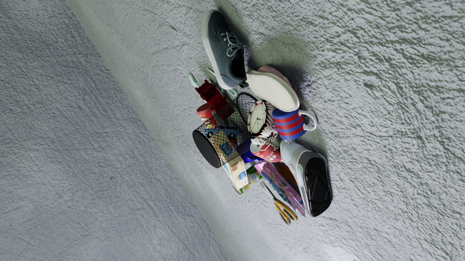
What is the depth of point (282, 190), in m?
1.130
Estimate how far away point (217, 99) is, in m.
1.187
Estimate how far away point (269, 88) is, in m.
0.859
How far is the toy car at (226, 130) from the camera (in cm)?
129.7
